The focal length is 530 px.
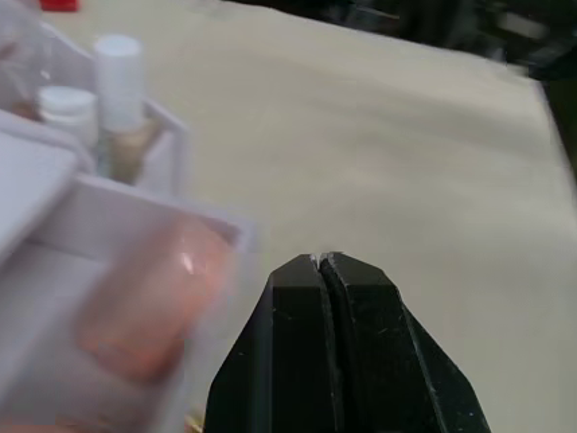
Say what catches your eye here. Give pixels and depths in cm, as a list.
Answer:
- sponges (151, 299): 15.7 cm

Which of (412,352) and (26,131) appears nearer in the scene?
(412,352)

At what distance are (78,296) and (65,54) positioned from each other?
153 millimetres

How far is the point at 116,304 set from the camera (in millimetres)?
158

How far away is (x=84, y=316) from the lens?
16.4 centimetres

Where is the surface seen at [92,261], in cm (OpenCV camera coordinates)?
(-7.5, 1.7, 19.9)

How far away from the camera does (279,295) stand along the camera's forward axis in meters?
0.075

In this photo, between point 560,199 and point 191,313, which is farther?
point 560,199

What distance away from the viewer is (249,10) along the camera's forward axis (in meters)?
0.699

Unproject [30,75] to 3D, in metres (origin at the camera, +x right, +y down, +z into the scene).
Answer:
(-0.141, -0.077, 0.283)

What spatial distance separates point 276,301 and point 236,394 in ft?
0.050

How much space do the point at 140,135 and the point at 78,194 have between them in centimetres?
10.3

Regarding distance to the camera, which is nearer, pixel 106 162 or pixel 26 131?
pixel 26 131

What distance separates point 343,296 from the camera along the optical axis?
0.074 m

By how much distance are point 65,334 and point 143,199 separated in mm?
53

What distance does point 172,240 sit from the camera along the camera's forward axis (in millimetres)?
173

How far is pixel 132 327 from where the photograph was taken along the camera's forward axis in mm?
153

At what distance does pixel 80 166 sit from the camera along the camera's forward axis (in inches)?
7.32
